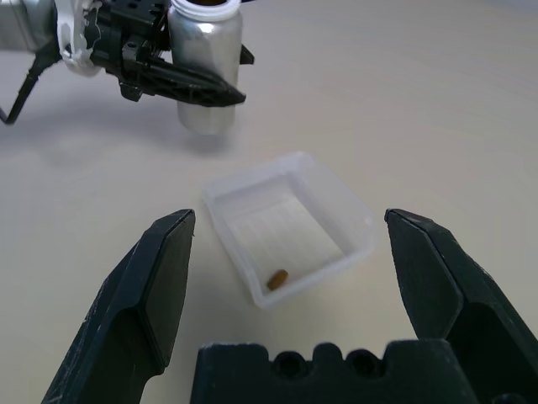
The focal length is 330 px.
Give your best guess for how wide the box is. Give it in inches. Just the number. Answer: 4.9
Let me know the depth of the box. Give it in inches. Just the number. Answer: 11.2
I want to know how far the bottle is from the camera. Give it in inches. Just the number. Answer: 9.2
